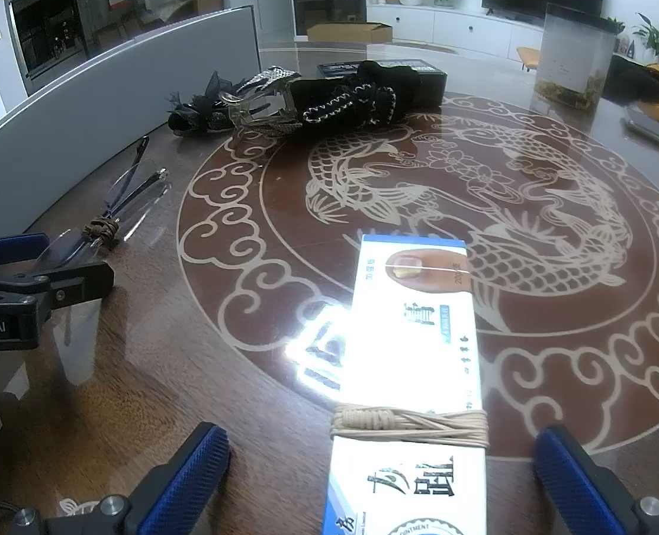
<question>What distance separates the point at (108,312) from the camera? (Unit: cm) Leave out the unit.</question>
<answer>16.3</answer>
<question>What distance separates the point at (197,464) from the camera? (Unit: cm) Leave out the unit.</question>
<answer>8.5</answer>
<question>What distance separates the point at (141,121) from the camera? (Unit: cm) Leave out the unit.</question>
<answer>32.2</answer>
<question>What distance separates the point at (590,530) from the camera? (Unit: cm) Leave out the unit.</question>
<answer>5.1</answer>
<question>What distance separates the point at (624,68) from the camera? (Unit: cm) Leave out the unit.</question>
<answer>111.6</answer>
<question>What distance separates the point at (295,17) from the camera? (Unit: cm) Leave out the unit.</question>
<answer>304.5</answer>
